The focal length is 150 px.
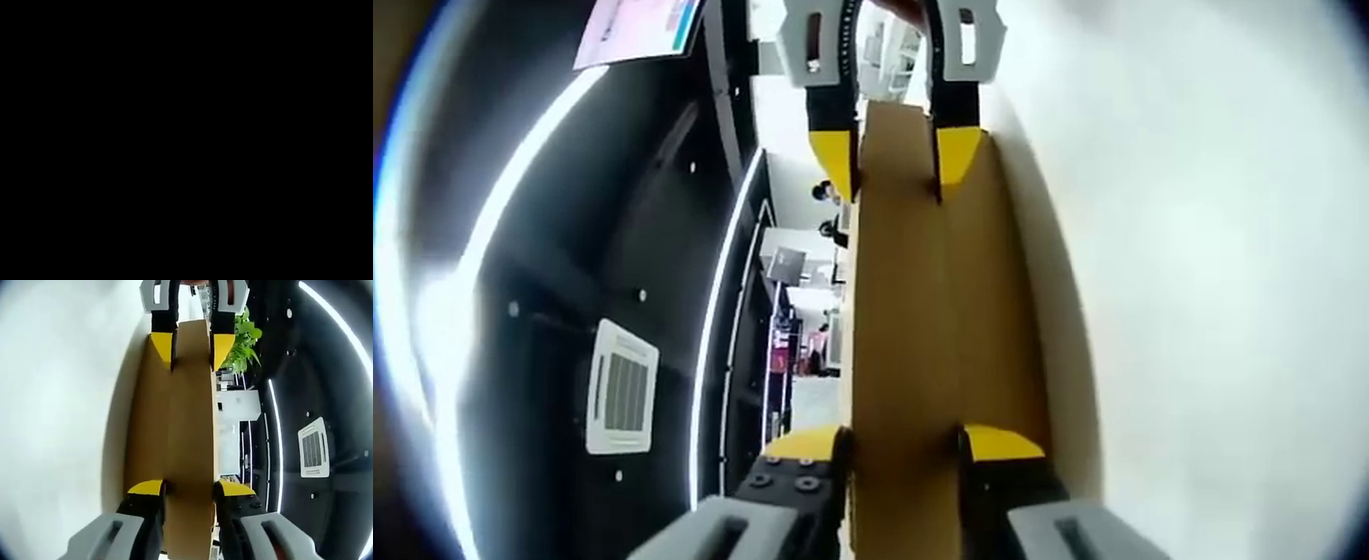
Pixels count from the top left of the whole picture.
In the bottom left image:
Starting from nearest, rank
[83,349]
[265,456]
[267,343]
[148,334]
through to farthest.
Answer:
[83,349] < [148,334] < [267,343] < [265,456]

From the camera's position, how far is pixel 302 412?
2.414 metres

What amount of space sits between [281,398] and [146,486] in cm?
435.3

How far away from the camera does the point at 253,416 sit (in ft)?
17.181

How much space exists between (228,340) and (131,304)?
0.147m

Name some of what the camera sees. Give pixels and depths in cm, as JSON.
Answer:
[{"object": "green plant", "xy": [244, 341], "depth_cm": 58.7}]

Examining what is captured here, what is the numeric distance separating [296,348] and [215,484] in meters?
3.606

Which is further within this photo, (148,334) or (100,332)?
(148,334)

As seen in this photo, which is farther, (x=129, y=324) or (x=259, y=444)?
(x=259, y=444)

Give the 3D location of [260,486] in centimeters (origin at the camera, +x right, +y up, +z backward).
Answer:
(286.8, -258.8, -462.9)

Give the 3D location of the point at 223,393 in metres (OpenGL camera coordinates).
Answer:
(1.448, 1.030, -5.406)

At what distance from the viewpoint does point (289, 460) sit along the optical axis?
286.4 centimetres

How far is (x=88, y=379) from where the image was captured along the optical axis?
10.0 cm

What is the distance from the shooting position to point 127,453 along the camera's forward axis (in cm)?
14.0

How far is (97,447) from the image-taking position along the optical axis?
0.360ft

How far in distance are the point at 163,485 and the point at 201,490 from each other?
31mm

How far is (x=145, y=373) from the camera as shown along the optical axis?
0.570 ft

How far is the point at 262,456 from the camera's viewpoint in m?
5.152
